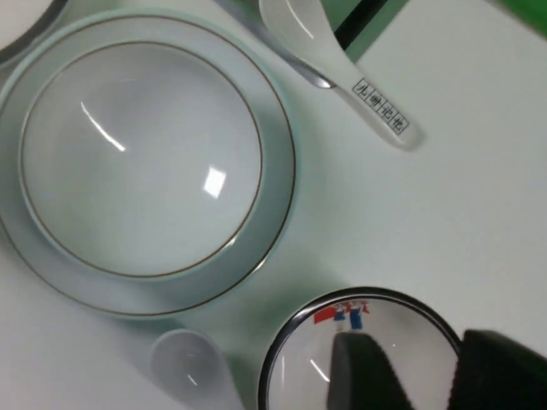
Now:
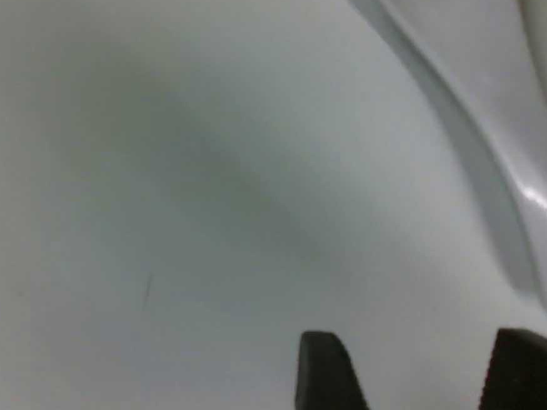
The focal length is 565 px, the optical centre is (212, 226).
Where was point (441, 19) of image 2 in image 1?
[224, 390]
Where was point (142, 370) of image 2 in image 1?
out of view
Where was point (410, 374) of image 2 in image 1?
out of view
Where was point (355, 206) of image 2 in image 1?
out of view
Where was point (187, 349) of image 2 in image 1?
out of view
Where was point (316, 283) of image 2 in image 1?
out of view
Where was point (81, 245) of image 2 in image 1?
out of view
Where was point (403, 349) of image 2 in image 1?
out of view
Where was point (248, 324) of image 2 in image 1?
out of view
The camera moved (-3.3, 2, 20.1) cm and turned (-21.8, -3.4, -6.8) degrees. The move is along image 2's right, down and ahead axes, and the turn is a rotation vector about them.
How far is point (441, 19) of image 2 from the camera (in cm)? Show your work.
Same point in image 1: (224, 390)
Lens distortion: small
With the camera's turn undone = (224, 390) rotated by (21.8, 3.4, 6.8) degrees = (251, 173)
Shift in x = 251 − 441 = -190 px
Pixels from centre = 251 − 212 = 39 px
Depth = (focal length × move right − pixels from centre × move ahead) / shift = (565 × (-3.3) − 39 × 20.1) / (-190) = (-1864.5 − 783.9) / (-190) = -2648.4 / (-190) = 13.9 cm
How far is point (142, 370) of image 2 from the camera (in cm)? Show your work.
Same point in image 1: out of view, so can't triangulate
Depth ≈ 17.0 cm
